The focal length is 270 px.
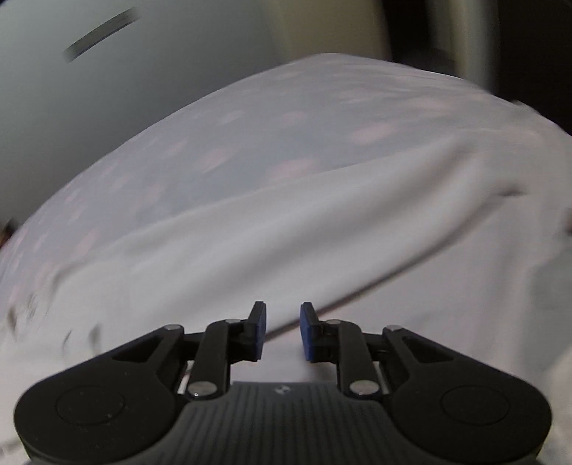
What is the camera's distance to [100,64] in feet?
3.404

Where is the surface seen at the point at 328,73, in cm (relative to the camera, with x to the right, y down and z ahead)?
(11.4, -43.1, 65.2)

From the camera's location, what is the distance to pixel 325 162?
14.19 inches

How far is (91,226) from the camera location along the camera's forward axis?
0.437 m

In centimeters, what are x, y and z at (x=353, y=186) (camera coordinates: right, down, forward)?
(7.8, -5.3, 31.0)

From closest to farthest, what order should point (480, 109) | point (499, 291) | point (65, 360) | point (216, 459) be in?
point (216, 459)
point (499, 291)
point (65, 360)
point (480, 109)

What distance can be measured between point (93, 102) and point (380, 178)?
1606 millimetres

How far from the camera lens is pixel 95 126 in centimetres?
122.4

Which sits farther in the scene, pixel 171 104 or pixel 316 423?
pixel 171 104

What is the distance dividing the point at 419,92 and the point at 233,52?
1242mm

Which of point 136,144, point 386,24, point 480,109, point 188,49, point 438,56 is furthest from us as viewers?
point 438,56

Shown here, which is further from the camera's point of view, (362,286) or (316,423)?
(362,286)

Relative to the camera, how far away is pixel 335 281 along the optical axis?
236mm

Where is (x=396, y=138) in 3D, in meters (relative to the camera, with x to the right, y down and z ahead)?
(0.161, -0.139, 0.366)

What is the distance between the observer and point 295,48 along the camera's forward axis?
1.351 meters

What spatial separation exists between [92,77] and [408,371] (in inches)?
68.40

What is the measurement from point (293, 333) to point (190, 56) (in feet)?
5.131

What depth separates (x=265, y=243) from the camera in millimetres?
287

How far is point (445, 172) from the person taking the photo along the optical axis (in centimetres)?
29.4

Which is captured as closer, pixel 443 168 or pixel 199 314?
pixel 199 314

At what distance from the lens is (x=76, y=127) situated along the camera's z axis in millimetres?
1169

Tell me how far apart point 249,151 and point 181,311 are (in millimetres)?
279

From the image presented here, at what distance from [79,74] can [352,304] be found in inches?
67.38
